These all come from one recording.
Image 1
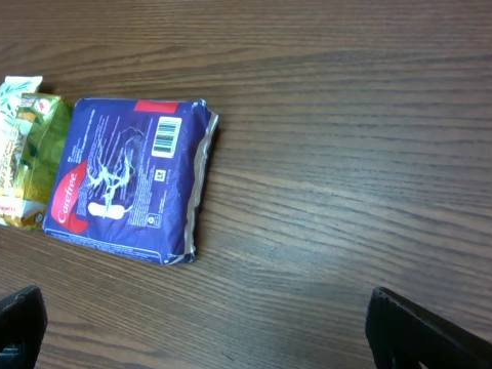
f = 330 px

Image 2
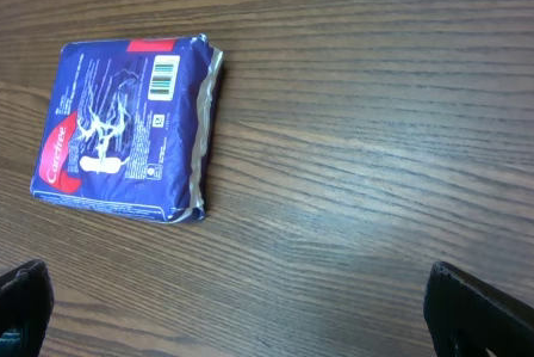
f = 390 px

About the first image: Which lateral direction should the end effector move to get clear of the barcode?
Right
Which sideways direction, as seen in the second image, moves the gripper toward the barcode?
Left
